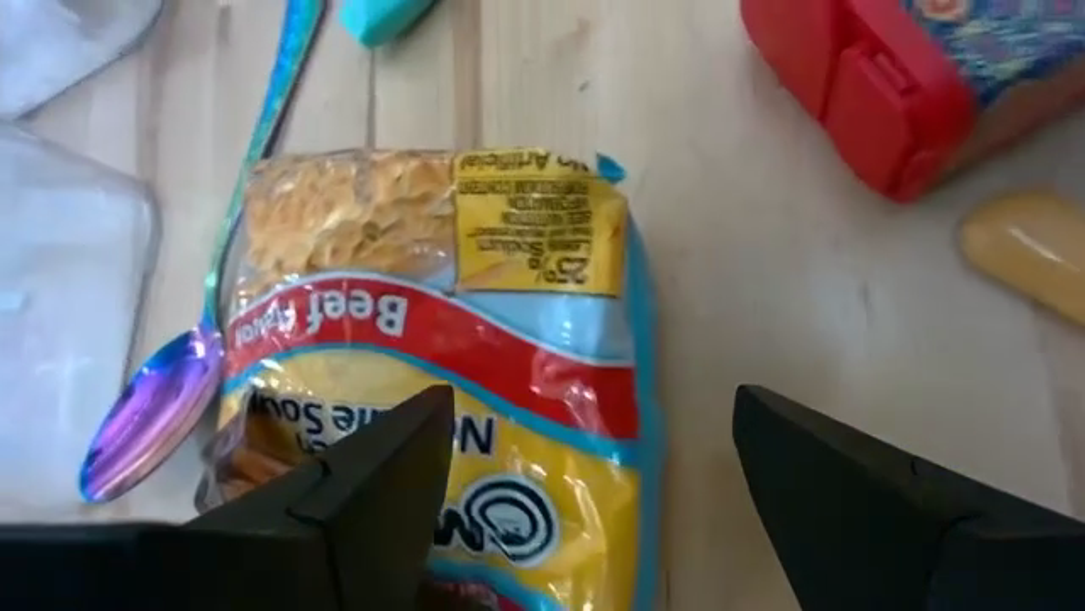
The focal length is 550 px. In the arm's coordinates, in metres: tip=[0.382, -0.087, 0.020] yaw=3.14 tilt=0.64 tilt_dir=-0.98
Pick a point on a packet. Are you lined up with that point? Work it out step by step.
Packet: at (446, 269)
Spot straight below the gripper: (603, 406)
Gap right in the picture ≈ -0.032 m
Gap up in the picture ≈ 0.030 m
Picture right, in the arm's axes = (cos(yaw), sin(yaw)) = (cos(3.14), sin(3.14)) = (-1.000, 0.002)
Picture up, in the arm's axes = (-sin(yaw), cos(yaw)) = (-0.002, -1.000)
Move = gap right × picture right + gap up × picture up = -0.032 × (-1.000, 0.002) + 0.030 × (-0.002, -1.000) = (0.032, -0.030) m
Goal = tip + move = (0.382, -0.087) + (0.032, -0.030) = (0.414, -0.117) m
Length of the move = √(0.032² + (-0.030)²) = 0.044 m
Lined up (within 0.02 m)? 0.044 ≥ 0.02, so no
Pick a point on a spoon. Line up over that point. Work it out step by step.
Spoon: at (172, 389)
Spot straight below the gripper: (603, 406)
Gap right in the picture ≈ -0.161 m
Gap up in the picture ≈ 0.006 m
Picture right, in the arm's axes = (cos(yaw), sin(yaw)) = (cos(3.14), sin(3.14)) = (-1.000, 0.002)
Picture up, in the arm's axes = (-sin(yaw), cos(yaw)) = (-0.002, -1.000)
Move = gap right × picture right + gap up × picture up = -0.161 × (-1.000, 0.002) + 0.006 × (-0.002, -1.000) = (0.161, -0.006) m
Goal = tip + move = (0.382, -0.087) + (0.161, -0.006) = (0.543, -0.093) m
Length of the move = √(0.161² + (-0.006)²) = 0.161 m
Already lined up (within 0.02 m)? 0.161 ≥ 0.02, so no
